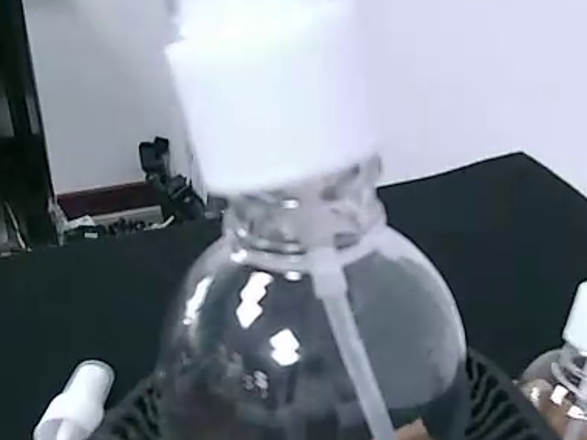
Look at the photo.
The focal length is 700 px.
Q1. How much distance separates the camera from the capped bottle at (260, 348)? (in inches) Tell me briefly.
A1. It's roughly 3.8 in from the lens.

Q2. How much farther from the viewer is pixel (3, 167) than pixel (442, 87)? (in inches) Tell me briefly.
A2. 43.7 in more distance.

Q3. How far is pixel (110, 199) from where the picture was taken? (in inches) Tell me briefly.
A3. The depth is 68.1 in.

Q4. Depth estimate for pixel (223, 277), please. (in inches) Tell me briefly.
A4. I'd say 4.0 in.

Q5. what is distance of pixel (42, 220) to the camera
(in inches) Tell me briefly.
A5. Around 65.3 in.

Q6. Ranking pixel (5, 162) and pixel (249, 102) by distance from the camera, which comes out farther? Tell me briefly.
A6. It would be pixel (5, 162).

Q7. If you measured straight from the capped bottle at (260, 348) to pixel (3, 167) with a ruler, what would you get? (in inches) Tell me briefly.
A7. Close to 71.5 in.

